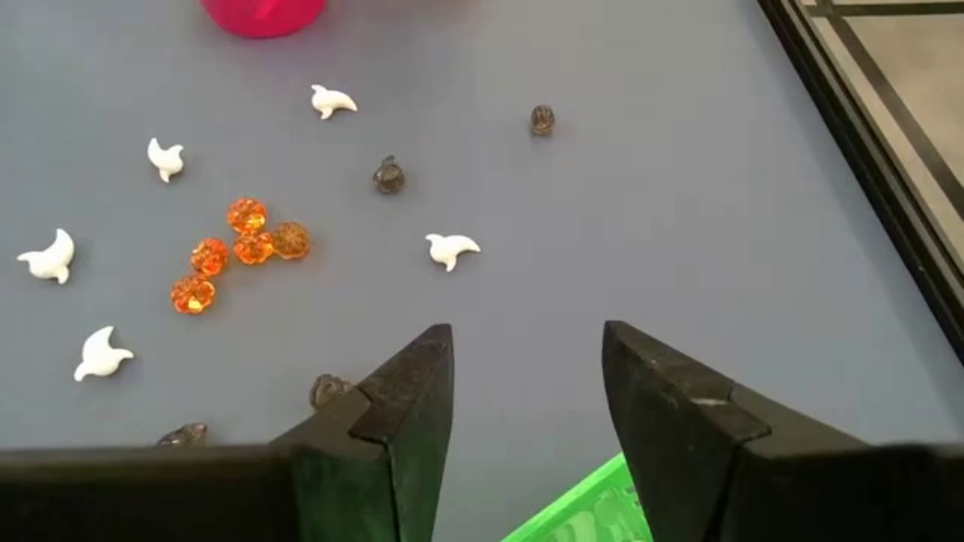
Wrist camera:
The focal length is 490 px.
Q: If I wanted my jaws lined up with the dark bead near (x=389, y=175), how far would I slide sideways? Report lengths in centimetres. Just the number. Use signs: + is right.
A: -7.1
Q: Tell me whether the green tray near (x=604, y=517) is left or right of the end effector.
A: right
Q: To reach the pink bowl near (x=265, y=24), how far do I go left or right, up or down, forward or back? Report lengths in centimetres. Just the number. Use signs: + is right and up and forward.
A: -18.1, +10.4, +33.6
Q: Side of the orange translucent pumpkin bead near (x=246, y=211) with respect to the end effector: left or right?
A: left
Q: From the wrist camera's point of view, how high or low is the green tray near (x=604, y=517) relative to the gripper's aim? Report lengths in centimetres. Just the number. Count up as positive.
A: -14.8
Q: How far must I push the gripper forward so the fingertips line up with the dark bead near (x=389, y=175)? Report lengths in centimetres. Just the number.
A: 23.5
Q: How far should the end effector advance along its axis to be level with the green tray near (x=604, y=517)? Report lengths in centimetres. Just the number.
A: 9.4
